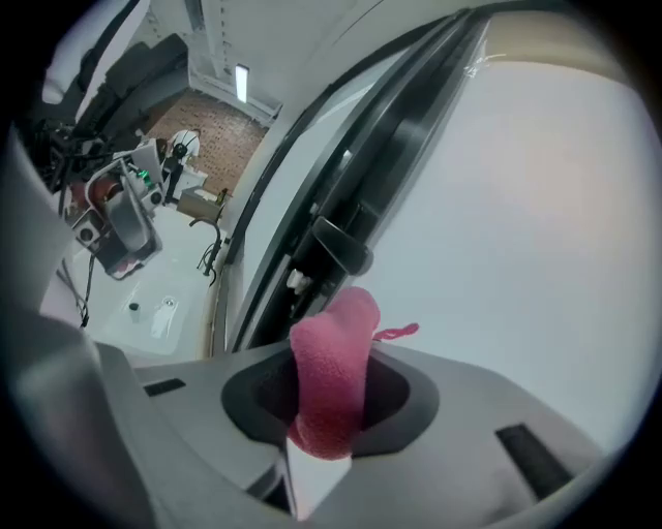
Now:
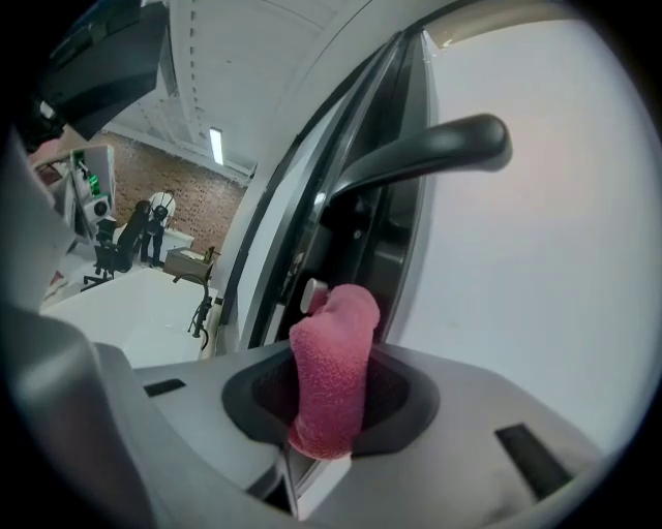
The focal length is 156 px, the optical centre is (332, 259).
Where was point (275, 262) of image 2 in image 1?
[278, 247]
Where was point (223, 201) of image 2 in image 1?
[242, 140]
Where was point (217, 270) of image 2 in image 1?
[228, 211]
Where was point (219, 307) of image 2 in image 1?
[227, 247]
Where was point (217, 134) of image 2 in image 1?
[243, 72]
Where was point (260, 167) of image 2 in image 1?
[284, 110]
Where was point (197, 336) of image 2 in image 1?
[206, 274]
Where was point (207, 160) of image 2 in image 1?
[229, 96]
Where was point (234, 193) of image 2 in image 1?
[253, 132]
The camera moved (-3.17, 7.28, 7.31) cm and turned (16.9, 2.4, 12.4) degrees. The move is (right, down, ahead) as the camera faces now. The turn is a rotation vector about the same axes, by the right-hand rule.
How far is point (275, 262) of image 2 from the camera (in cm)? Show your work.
Same point in image 1: (278, 247)
Lens distortion: small
Without the rotation = (278, 247) rotated by (-16.9, -2.4, -12.4) degrees = (272, 307)
Disparity in y = 307 - 262 = 45 px
Pixels from centre = 307 - 259 = 48 px
Depth = (focal length × move down - pixels from centre × move ahead) / disparity = (156 × 7.28 - 48 × 7.31) / 45 = (1135.68 - 350.88) / 45 = 784.8 / 45 = 17.4 cm
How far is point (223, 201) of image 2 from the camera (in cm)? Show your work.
Same point in image 1: (242, 140)
Lens distortion: too large to triangulate
Estimated depth ≈ 290.6 cm
